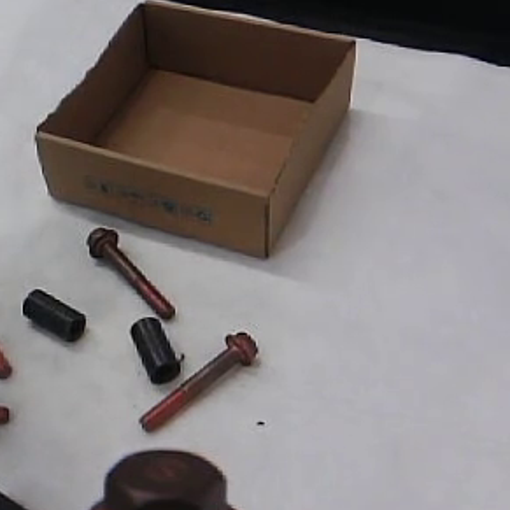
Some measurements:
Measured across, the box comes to 16 cm.
